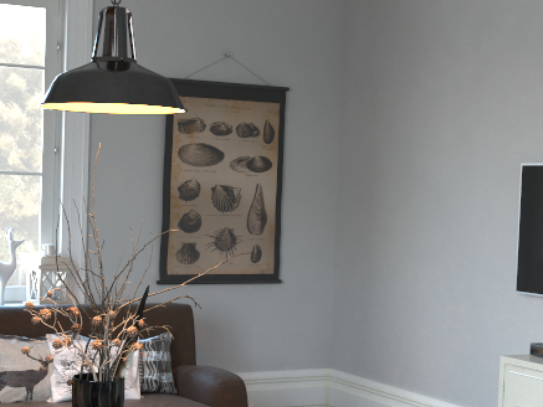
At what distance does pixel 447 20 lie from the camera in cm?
579

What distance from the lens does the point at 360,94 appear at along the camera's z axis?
6.45 metres

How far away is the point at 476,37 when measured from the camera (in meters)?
5.60

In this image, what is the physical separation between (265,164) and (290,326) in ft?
3.20

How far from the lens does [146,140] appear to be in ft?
19.7

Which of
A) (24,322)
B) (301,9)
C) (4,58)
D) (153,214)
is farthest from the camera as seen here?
(301,9)

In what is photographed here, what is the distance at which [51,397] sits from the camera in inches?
191

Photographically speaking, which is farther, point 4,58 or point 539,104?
point 4,58

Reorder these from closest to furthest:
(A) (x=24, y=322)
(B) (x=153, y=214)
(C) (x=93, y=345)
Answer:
(C) (x=93, y=345) < (A) (x=24, y=322) < (B) (x=153, y=214)

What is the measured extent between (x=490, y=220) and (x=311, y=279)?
1419mm

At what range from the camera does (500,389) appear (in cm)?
461

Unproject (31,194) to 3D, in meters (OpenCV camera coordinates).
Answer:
(-1.26, -0.05, 5.73)

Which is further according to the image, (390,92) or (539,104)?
(390,92)

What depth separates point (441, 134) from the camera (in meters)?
5.81

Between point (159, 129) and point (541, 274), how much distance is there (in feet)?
7.18

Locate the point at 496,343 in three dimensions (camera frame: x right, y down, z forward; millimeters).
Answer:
(1083, 678, 5406)

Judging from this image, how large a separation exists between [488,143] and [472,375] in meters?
1.15

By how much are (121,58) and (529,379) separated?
6.92 feet

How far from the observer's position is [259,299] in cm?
639

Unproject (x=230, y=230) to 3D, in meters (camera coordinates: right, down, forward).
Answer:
(-0.23, 0.15, 6.24)

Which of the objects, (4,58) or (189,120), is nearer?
(4,58)

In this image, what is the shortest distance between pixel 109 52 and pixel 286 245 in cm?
291

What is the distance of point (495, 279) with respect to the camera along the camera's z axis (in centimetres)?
543
